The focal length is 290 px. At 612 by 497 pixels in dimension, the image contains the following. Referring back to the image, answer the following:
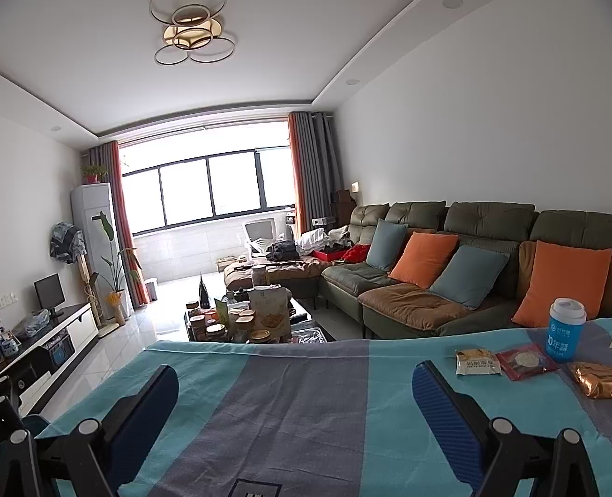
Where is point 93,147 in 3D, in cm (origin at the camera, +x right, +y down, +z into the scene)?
(-279.1, -147.3, 290.6)

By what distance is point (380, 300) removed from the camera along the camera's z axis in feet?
4.919

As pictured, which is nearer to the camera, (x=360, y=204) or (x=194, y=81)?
(x=194, y=81)

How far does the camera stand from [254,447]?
21.4 centimetres

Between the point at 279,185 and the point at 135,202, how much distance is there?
2427mm

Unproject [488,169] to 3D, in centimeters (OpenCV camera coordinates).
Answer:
(118.7, -55.5, 156.8)

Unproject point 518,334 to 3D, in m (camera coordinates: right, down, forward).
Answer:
(0.316, 0.113, 0.326)

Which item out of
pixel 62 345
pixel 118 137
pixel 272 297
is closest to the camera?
pixel 272 297

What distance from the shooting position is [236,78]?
2455mm

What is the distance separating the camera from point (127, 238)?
313.5 centimetres

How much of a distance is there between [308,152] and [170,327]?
271.3 centimetres

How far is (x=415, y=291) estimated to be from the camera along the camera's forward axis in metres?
1.589

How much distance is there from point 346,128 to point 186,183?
2642 millimetres

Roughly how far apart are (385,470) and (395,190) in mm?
2763

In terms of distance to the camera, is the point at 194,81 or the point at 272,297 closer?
the point at 272,297

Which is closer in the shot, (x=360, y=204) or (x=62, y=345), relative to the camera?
(x=62, y=345)

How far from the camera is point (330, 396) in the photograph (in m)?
0.283

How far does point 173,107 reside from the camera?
280.3 cm

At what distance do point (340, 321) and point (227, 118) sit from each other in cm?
301.5

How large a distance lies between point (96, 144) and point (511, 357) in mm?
4301

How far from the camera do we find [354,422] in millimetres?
238

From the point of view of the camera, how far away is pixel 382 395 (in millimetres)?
274

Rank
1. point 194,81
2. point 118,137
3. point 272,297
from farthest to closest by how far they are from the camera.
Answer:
point 118,137
point 194,81
point 272,297
